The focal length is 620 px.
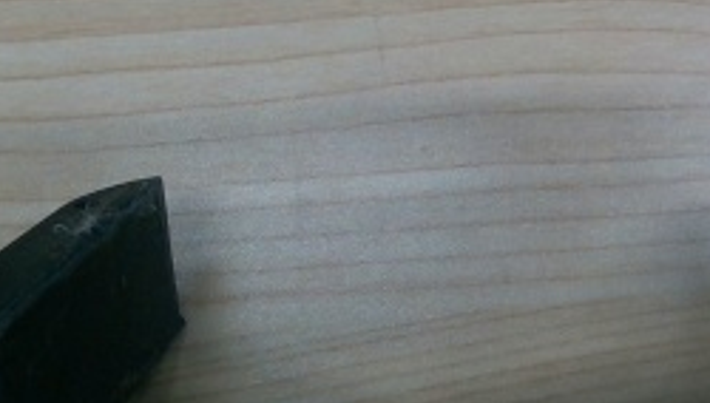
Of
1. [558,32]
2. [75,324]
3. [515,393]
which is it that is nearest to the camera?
[75,324]

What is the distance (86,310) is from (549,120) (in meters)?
0.079

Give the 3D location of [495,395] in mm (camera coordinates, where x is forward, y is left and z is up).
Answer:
(90, -21, -29)

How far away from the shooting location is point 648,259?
0.096 m

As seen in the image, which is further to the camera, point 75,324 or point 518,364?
point 518,364

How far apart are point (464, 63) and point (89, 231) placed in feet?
0.234

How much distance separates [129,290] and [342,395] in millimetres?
34

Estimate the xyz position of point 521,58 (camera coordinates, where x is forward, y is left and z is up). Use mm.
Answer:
(113, -32, 27)

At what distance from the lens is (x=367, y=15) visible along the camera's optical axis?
0.392ft

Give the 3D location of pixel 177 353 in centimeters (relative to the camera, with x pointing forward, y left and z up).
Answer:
(9.6, 2.7, -2.3)

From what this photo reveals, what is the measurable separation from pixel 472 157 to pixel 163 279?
0.054 meters

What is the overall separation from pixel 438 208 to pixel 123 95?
0.061 m

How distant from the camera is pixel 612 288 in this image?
95 mm

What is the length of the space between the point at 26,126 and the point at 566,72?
0.324 feet

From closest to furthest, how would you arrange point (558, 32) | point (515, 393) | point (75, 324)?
point (75, 324) → point (515, 393) → point (558, 32)

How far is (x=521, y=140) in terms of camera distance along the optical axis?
0.106 meters

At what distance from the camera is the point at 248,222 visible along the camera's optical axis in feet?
0.341

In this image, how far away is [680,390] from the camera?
0.088 m

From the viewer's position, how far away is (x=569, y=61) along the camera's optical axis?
0.368 feet

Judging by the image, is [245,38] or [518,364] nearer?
[518,364]

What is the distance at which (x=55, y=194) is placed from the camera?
109 mm

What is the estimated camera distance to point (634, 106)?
0.352 ft

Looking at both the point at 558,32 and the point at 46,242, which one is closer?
the point at 46,242
